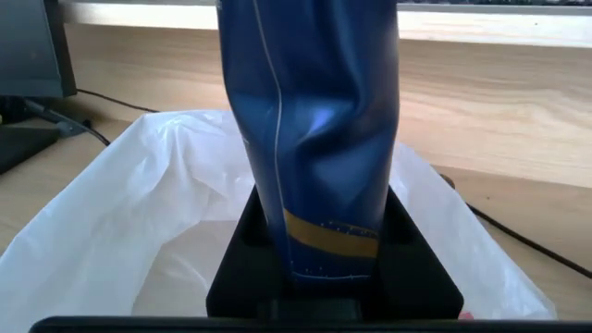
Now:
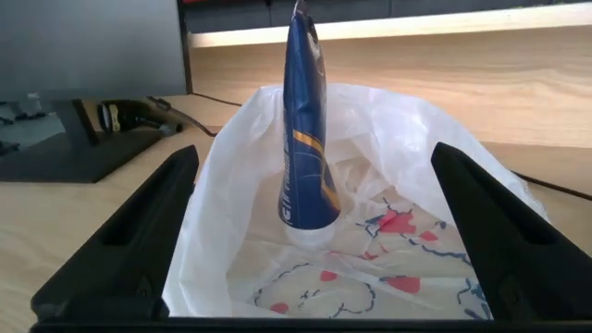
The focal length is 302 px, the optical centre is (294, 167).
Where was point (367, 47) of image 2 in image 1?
hidden
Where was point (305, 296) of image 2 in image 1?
out of view
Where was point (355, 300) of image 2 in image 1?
out of view
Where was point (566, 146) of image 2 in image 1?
[555, 181]
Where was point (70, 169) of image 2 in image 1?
out of view
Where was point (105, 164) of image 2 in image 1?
out of view
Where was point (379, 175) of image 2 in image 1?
hidden
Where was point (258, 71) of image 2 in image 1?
[188, 59]
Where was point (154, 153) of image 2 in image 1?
[39, 163]
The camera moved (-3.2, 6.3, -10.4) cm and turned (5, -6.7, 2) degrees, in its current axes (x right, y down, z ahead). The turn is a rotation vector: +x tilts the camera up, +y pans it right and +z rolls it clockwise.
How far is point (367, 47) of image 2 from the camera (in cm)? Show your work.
Match in image 1: hidden, so can't triangulate
Depth by eye ≈ 42.9 cm
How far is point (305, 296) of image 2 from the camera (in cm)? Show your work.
Match in image 1: out of view, so can't triangulate
Depth by eye ≈ 22.9 cm
